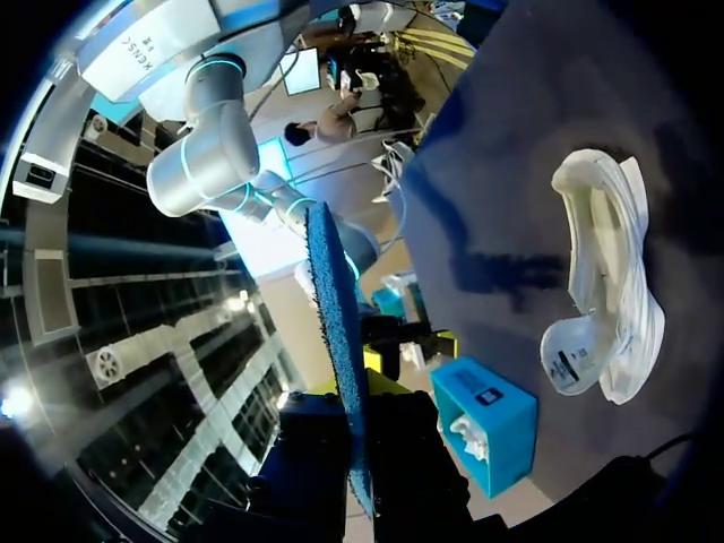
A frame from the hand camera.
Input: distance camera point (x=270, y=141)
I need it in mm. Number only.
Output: 1444
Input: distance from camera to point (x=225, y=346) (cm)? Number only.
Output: 496.0
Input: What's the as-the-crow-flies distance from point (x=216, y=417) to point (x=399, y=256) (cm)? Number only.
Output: 476.8
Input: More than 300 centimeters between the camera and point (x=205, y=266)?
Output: yes
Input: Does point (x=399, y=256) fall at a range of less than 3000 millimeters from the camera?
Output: yes
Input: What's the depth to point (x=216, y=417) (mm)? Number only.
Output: 3652
